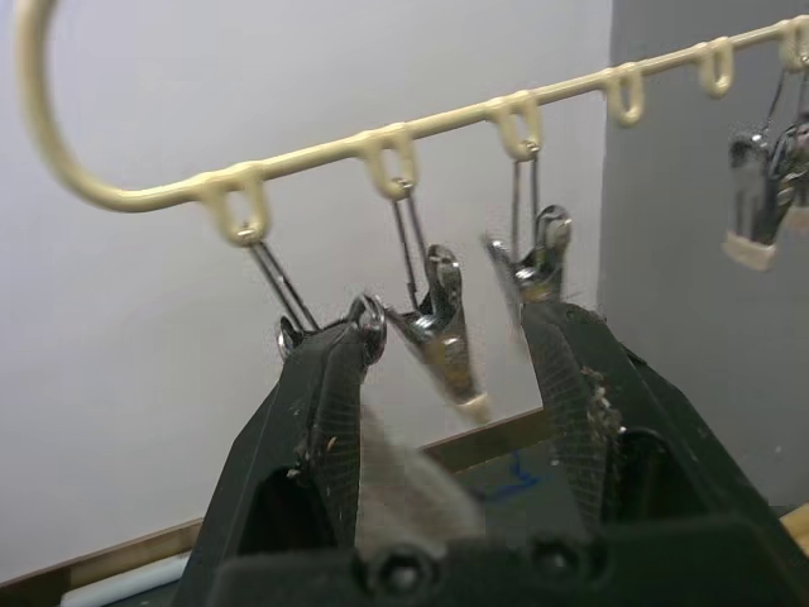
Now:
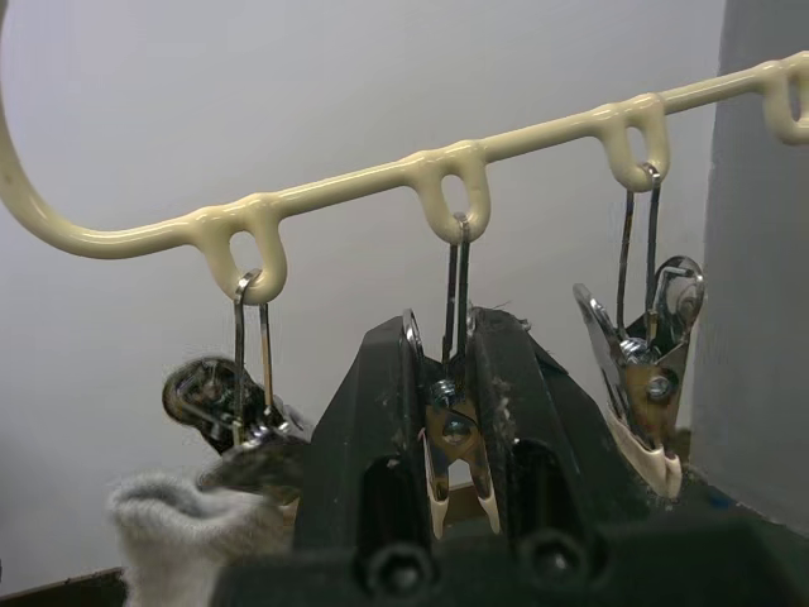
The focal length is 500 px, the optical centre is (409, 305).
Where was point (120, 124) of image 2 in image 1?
[21, 91]
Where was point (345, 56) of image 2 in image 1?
[268, 29]
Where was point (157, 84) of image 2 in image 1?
[63, 49]
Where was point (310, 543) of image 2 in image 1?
on the gripper
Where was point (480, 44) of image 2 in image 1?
[403, 24]
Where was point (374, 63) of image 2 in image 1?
[298, 38]
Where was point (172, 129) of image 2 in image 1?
[83, 99]
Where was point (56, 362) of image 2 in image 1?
out of view
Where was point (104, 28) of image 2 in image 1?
out of view
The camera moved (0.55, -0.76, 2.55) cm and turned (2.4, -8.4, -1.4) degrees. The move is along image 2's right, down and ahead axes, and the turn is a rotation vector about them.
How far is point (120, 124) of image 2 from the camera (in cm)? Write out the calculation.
Match in image 1: (21, 91)
Lens distortion: too large to triangulate
Estimated depth ≈ 66.8 cm
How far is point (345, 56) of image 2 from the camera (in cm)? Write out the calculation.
Match in image 1: (268, 29)
Lens distortion: small
Corrected for the turn = (268, 29) rotated by (-2.4, 8.4, 1.4) degrees = (353, 61)
Shift in x = 353 - 345 = 8 px, too small to triangulate
Estimated depth ≈ 68.4 cm
